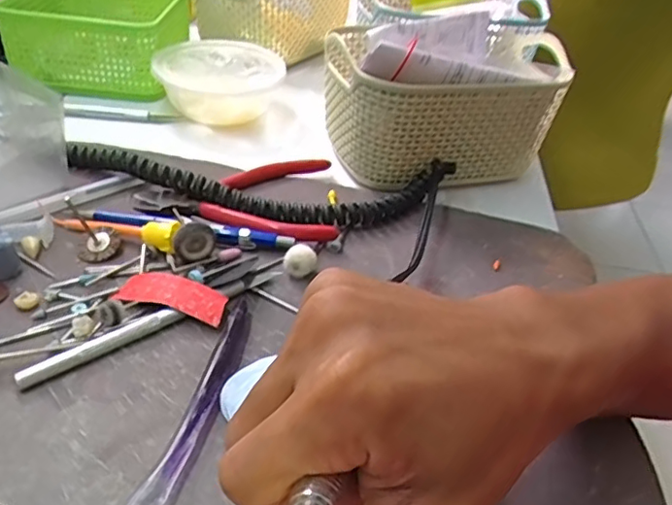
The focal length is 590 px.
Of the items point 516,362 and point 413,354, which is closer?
point 413,354

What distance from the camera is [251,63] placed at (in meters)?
0.487

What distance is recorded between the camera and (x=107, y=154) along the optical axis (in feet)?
1.288

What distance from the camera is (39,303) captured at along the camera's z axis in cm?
30.1

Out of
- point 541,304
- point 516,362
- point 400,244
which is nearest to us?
point 516,362

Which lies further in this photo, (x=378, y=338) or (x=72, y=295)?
(x=72, y=295)

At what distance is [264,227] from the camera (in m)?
0.361

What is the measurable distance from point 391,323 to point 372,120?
0.789ft

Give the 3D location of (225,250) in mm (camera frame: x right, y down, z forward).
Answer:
(-64, -1, 344)

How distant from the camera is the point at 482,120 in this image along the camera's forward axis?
1.322 ft

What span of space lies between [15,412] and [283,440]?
0.516ft

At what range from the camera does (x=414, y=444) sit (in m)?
0.156

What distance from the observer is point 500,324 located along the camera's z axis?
20.4 cm

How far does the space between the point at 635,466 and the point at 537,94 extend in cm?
24.3

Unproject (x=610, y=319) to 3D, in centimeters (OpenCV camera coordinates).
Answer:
(11.3, 2.7, 24.5)

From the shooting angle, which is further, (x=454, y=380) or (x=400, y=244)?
(x=400, y=244)

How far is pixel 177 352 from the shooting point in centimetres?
28.8

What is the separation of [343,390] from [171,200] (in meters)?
0.260

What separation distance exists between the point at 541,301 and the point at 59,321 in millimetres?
225

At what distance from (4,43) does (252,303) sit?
33.4 centimetres

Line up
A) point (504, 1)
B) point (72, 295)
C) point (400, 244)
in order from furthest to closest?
point (504, 1)
point (400, 244)
point (72, 295)

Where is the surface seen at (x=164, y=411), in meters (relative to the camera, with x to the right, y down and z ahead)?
(-0.075, 0.070, 0.261)

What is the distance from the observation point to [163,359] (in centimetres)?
28.4
